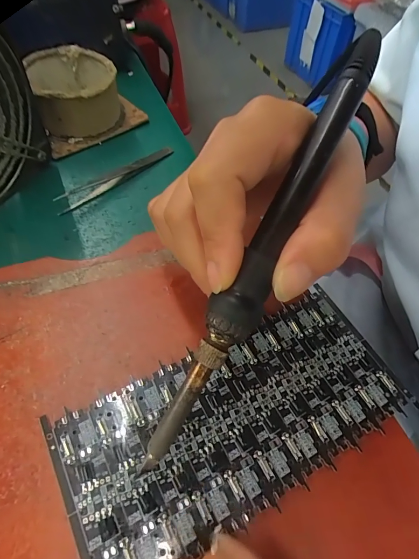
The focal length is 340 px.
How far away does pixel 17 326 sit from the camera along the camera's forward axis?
0.181 m

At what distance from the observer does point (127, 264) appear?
0.687ft

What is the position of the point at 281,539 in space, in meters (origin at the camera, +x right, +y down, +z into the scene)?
(0.029, 0.105, 0.137)

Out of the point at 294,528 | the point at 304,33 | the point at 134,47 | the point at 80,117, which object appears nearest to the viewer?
the point at 294,528

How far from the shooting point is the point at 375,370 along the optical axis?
0.182m

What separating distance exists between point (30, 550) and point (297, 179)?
0.591ft

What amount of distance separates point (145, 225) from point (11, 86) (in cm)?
13.3

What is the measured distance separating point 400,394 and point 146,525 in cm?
13.6

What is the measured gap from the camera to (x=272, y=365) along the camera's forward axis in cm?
17.9

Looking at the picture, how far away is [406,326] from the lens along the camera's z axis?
0.269 meters

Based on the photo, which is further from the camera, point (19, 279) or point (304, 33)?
point (304, 33)

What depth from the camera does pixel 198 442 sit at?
0.506 ft

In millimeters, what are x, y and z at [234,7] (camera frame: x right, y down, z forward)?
(161, -1788, 2228)

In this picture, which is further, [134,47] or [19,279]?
[134,47]

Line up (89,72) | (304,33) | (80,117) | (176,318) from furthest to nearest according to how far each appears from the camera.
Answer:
(304,33)
(89,72)
(80,117)
(176,318)

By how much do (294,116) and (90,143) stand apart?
0.250 meters

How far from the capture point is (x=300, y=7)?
1.691 metres

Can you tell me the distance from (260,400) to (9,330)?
0.136 m

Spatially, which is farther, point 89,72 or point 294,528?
point 89,72

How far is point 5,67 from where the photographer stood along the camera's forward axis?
0.231 m

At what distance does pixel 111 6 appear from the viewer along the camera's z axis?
0.351 m

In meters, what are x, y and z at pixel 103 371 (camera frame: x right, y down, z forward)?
(-0.054, 0.047, 0.171)

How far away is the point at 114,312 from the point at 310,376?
0.112 m
